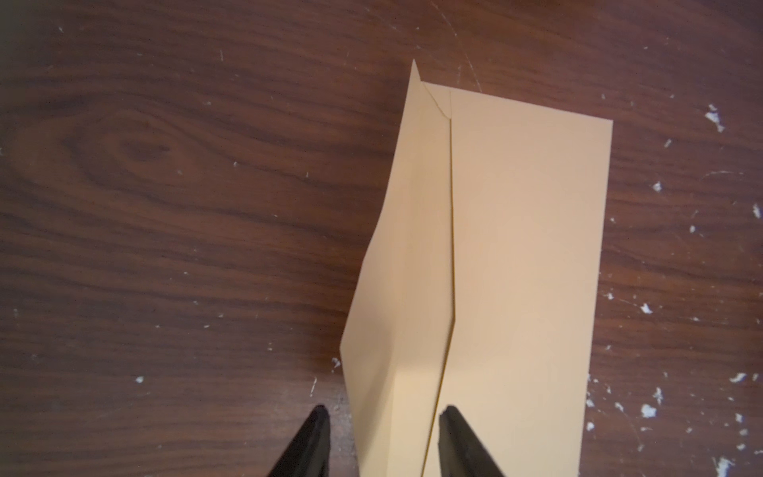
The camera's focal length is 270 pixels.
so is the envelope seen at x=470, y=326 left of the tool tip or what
no

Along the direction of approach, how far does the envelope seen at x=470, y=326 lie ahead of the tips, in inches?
1.7 in

